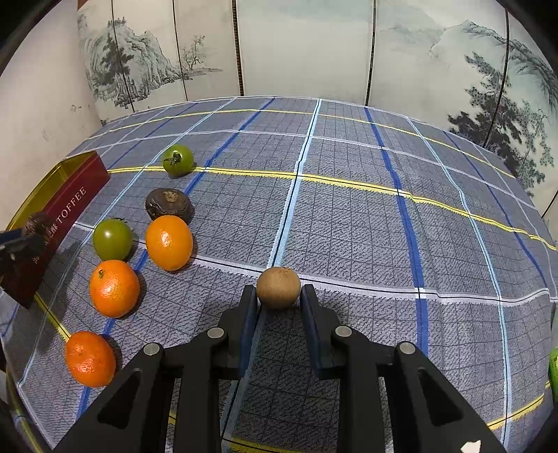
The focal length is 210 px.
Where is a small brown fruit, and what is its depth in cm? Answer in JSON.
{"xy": [278, 286], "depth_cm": 10.9}
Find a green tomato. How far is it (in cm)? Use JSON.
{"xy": [177, 156], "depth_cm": 20.0}
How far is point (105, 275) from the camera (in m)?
0.104
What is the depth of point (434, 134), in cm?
32.3
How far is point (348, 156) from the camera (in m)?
0.236
